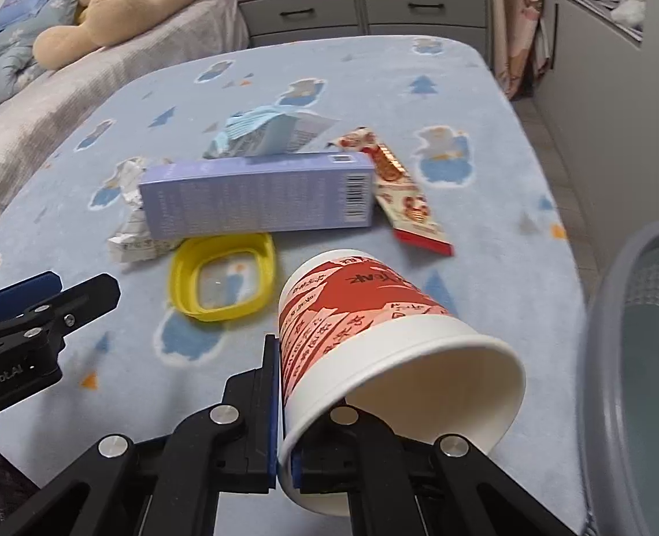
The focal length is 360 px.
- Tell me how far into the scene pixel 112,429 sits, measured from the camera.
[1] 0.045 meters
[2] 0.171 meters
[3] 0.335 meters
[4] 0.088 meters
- [2]
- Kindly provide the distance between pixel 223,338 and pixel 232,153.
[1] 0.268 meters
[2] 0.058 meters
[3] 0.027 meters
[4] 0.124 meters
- [4]
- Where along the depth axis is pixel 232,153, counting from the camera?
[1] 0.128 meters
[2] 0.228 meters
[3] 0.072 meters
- [2]
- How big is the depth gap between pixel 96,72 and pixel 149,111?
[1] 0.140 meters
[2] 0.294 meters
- [1]
